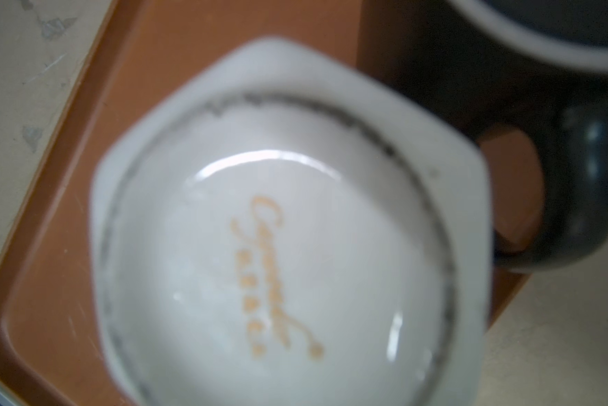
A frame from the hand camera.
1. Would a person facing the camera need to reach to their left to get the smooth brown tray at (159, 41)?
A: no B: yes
A: no
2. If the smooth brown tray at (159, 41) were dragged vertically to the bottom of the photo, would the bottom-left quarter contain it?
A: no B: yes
B: yes
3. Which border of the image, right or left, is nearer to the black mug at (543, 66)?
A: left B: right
B: right
